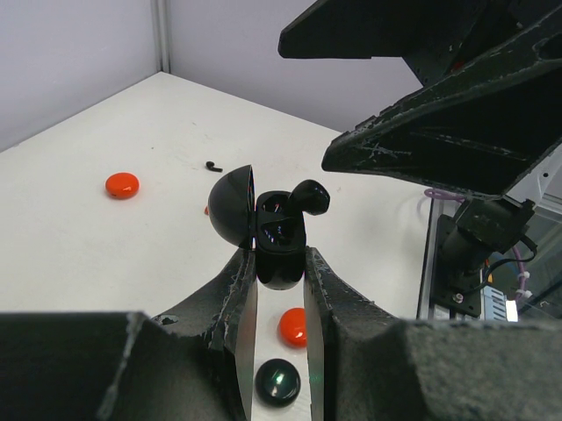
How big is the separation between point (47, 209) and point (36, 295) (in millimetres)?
148

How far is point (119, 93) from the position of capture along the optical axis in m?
0.758

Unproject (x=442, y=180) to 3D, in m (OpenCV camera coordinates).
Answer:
(0.068, -0.014, 0.145)

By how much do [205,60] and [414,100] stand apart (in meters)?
0.835

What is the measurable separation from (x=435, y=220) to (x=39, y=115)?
29.52 inches

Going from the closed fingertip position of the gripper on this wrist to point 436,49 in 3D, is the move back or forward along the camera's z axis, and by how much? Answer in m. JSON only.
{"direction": "forward", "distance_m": 0.033}

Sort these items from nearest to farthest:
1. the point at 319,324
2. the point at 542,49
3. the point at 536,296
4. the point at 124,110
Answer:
1. the point at 319,324
2. the point at 542,49
3. the point at 536,296
4. the point at 124,110

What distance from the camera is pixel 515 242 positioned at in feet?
1.442

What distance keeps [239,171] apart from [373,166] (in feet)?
0.180

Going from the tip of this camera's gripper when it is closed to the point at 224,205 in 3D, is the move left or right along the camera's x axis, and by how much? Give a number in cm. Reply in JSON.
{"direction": "left", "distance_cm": 2.2}

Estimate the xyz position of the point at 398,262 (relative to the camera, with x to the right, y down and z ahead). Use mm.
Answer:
(179, 75, 528)

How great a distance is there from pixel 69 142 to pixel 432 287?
0.655 metres

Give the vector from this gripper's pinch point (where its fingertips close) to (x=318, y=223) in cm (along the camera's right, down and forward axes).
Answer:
(6.0, -0.3, 41.3)

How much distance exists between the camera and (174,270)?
45.8cm

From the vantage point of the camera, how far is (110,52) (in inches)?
28.60

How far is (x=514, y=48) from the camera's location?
0.358 feet

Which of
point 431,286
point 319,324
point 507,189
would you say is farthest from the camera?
point 431,286

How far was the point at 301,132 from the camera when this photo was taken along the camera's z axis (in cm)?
75.7

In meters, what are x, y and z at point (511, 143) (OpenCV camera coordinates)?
(0.089, -0.027, 0.131)

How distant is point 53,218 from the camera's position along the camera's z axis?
487mm

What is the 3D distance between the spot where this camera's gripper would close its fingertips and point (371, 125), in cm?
6.4

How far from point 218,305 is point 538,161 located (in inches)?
5.24

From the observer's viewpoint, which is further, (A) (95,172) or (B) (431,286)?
(A) (95,172)

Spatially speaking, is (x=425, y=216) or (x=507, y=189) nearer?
(x=507, y=189)

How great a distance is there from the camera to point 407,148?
0.134 m

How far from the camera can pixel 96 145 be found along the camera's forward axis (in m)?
0.619

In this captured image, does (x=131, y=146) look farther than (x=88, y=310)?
Yes
